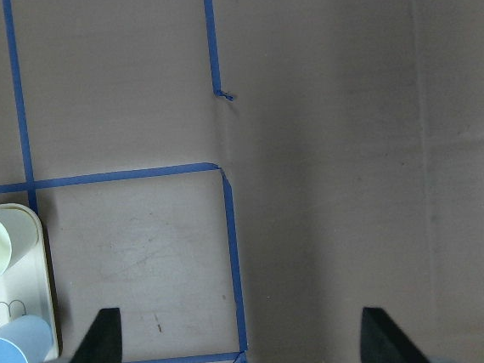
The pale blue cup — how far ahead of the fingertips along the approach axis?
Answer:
About 24cm.
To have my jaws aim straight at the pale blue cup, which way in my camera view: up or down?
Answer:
Down.
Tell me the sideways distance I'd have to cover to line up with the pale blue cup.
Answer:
22cm left.
